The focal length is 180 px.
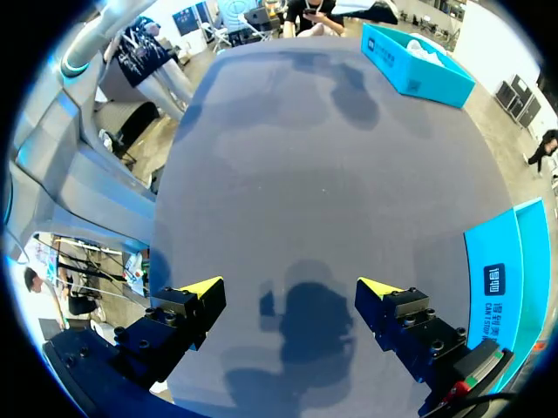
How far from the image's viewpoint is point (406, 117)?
345 millimetres

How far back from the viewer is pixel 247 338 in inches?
9.28

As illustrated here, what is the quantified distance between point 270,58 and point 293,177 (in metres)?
0.550

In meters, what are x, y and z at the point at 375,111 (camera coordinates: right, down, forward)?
(0.200, -0.244, 0.355)

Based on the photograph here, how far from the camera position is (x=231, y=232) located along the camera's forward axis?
0.295 meters

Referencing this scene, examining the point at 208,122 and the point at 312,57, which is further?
the point at 312,57

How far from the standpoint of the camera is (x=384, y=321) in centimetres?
6.6

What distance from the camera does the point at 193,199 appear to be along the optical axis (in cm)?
32.5

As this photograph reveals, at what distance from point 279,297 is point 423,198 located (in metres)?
0.307

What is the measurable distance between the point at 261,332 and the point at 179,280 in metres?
0.175

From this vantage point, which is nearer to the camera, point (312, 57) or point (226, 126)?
point (226, 126)

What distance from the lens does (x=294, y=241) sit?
0.280 metres

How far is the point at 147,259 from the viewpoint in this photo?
2.448 ft

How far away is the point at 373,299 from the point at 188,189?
371mm

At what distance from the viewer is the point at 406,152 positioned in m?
0.311

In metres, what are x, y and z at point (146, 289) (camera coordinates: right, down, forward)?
(-0.784, 0.410, 0.705)

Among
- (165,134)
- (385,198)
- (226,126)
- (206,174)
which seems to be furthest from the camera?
(165,134)

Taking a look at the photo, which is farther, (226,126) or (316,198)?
(226,126)

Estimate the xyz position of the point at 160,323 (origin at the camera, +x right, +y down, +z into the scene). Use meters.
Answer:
(-0.055, 0.046, 0.052)

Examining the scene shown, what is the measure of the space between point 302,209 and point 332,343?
0.221 metres

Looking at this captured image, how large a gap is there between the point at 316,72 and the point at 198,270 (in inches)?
23.51

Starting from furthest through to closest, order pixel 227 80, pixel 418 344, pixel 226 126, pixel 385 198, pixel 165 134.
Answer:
pixel 165 134
pixel 227 80
pixel 226 126
pixel 385 198
pixel 418 344

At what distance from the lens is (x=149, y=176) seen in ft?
4.538
